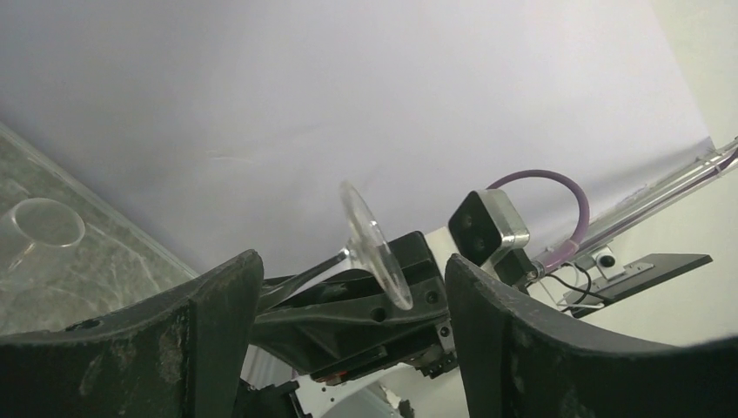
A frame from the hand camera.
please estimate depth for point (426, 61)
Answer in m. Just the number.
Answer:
0.580
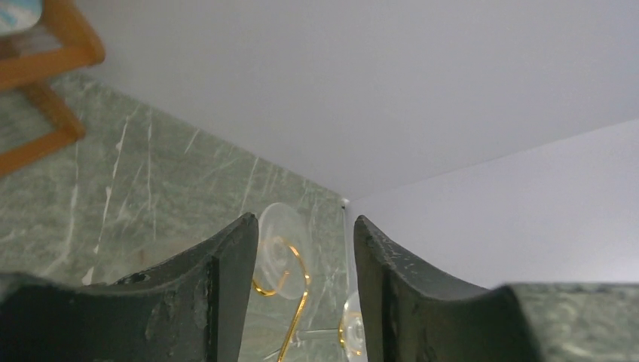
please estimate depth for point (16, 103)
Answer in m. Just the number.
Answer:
0.400
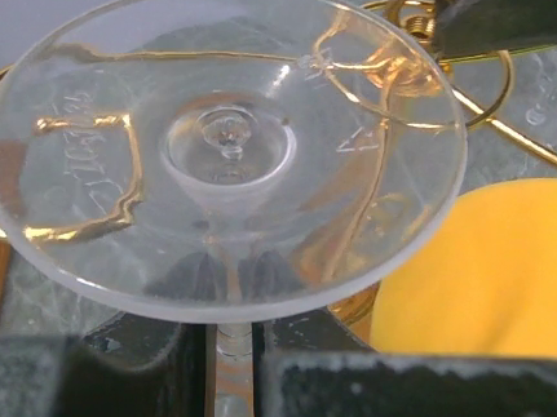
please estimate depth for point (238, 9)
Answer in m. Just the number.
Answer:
0.097
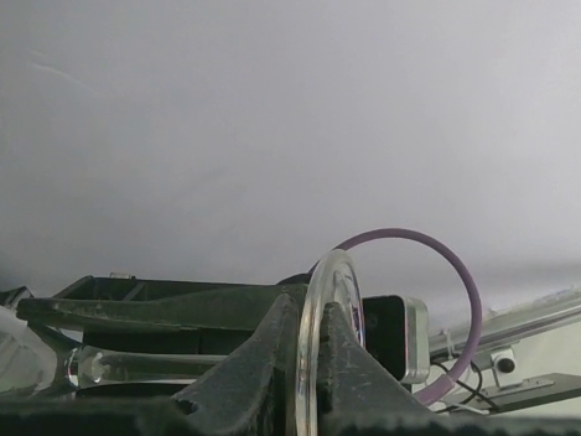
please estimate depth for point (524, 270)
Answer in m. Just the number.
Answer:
0.758
